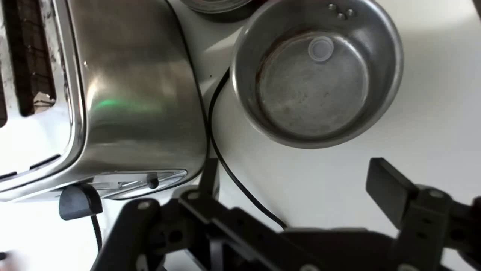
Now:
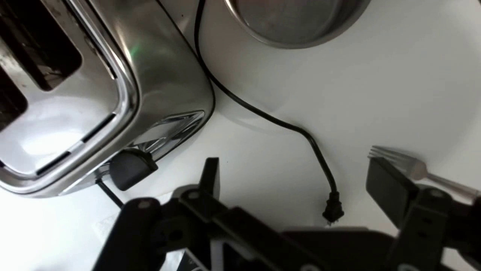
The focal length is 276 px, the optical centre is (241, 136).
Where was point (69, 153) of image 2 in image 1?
[16, 173]
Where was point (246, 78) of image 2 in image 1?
[247, 151]
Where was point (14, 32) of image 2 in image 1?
[30, 63]
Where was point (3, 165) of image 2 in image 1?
out of view
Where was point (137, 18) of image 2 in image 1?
[133, 76]
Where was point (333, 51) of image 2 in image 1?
[343, 155]
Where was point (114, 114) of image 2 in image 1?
[60, 154]
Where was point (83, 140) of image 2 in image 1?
[30, 167]
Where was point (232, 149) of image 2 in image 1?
hidden
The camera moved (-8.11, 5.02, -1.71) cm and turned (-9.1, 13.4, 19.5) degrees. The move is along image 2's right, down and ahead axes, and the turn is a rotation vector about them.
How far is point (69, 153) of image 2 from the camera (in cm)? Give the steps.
In image 1: (16, 173)
Lens distortion: small
Without the rotation = (16, 173) rotated by (9.1, -13.4, -19.5) degrees = (-80, 234)
Parallax in x = -80 - 69 = -149 px
Pixels from centre = -80 - 241 = -321 px
Depth = (focal length * move right - pixels from centre * move ahead) / parallax = (276 * (-8.11) - (-321) * (-1.71)) / (-149) = (-2238.36 - 548.91) / (-149) = -2787.27 / (-149) = 18.7 cm
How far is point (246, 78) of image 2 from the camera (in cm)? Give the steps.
In image 1: (247, 151)
Lens distortion: small
Without the rotation = (247, 151) rotated by (9.1, -13.4, -19.5) degrees = (180, 116)
Parallax in x = 180 - 246 = -66 px
Pixels from centre = 180 - 241 = -61 px
Depth = (focal length * move right - pixels from centre * move ahead) / parallax = (276 * (-8.11) - (-61) * (-1.71)) / (-66) = (-2238.36 - 104.31) / (-66) = -2342.67 / (-66) = 35.5 cm
